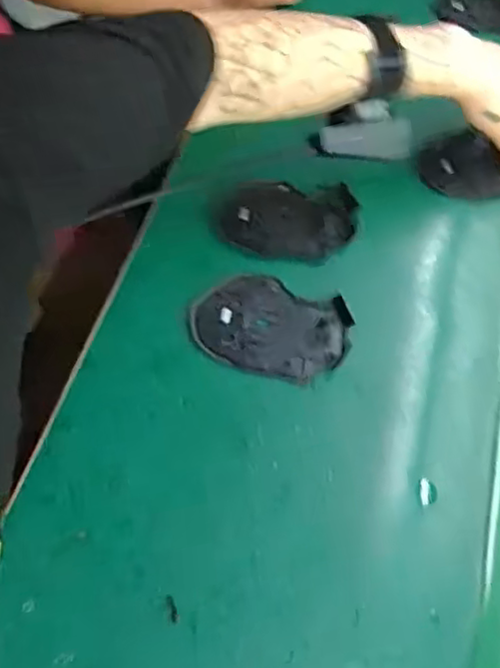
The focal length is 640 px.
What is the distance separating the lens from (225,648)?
41.5cm

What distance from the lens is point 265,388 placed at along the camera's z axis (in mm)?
467

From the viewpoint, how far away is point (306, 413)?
0.460 meters

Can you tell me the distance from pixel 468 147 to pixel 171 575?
0.415 meters

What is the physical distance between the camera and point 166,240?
500mm

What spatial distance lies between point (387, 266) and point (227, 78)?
0.214m

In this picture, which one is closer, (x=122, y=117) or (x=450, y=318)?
(x=122, y=117)

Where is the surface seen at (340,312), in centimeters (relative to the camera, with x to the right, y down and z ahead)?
(6.9, -1.9, 48.6)

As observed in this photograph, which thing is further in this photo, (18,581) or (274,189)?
(274,189)

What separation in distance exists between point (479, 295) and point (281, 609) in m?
0.270

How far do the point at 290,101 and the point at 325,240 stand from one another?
0.479 ft

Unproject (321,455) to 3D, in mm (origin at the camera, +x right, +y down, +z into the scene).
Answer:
(50, 78, 452)

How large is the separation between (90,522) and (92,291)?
16.0 cm

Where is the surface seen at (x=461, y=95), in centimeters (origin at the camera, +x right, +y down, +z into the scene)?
(15.9, -17.9, 44.8)

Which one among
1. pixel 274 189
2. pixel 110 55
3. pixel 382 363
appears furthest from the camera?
pixel 274 189

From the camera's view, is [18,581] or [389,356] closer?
[18,581]

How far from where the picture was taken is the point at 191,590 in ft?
1.396

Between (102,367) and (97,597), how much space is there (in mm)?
140

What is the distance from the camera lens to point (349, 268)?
0.501 meters

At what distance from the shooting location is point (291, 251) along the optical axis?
50.7cm

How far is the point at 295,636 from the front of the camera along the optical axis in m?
0.418

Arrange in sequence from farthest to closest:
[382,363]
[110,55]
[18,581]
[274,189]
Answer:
[274,189] → [382,363] → [18,581] → [110,55]

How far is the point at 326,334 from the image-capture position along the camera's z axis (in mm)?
478
